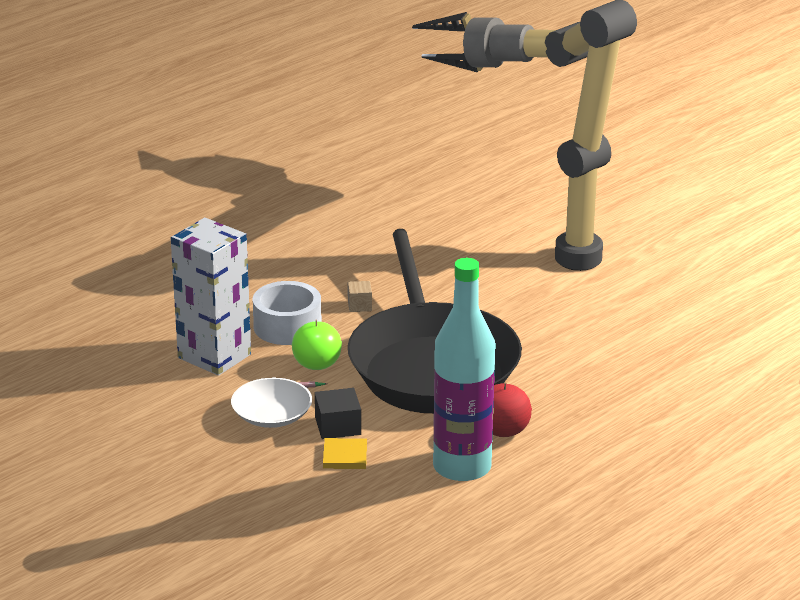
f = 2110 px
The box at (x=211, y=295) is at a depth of 2.86 meters.
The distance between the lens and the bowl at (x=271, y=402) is 2.86 meters.
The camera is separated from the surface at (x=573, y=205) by 3.13 meters.
